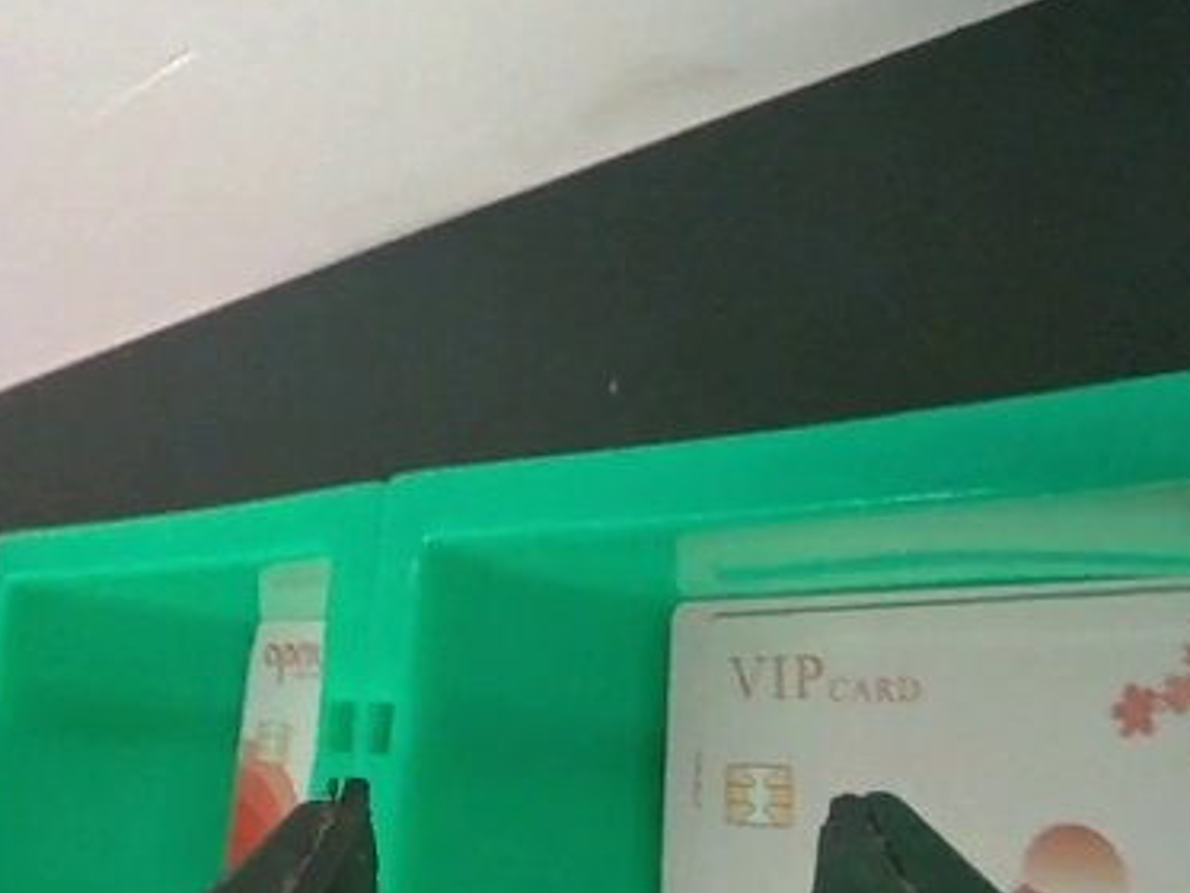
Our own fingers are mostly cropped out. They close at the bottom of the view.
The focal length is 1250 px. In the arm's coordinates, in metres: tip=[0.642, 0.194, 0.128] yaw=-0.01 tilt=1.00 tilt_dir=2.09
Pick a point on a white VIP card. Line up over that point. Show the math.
White VIP card: at (1073, 731)
Where the gripper would land: (1025, 875)
Gap right in the image ≈ 0.009 m
Gap up in the image ≈ 0.018 m
Image right, in the arm's axes = (cos(yaw), sin(yaw)) = (cos(-0.01), sin(-0.01)) = (1.000, -0.010)
Image up, in the arm's axes = (-sin(yaw), cos(yaw)) = (0.010, 1.000)
Move = gap right * image right + gap up * image up = 0.009 * (1.000, -0.010) + 0.018 * (0.010, 1.000) = (0.009, 0.018) m
New position = tip + move = (0.642, 0.194) + (0.009, 0.018) = (0.651, 0.212) m
Length of the move = sqrt(0.009^2 + 0.018^2) = 0.02012 m
Lined up already (within 0.02 m)? 0.02012 >= 0.02, so no
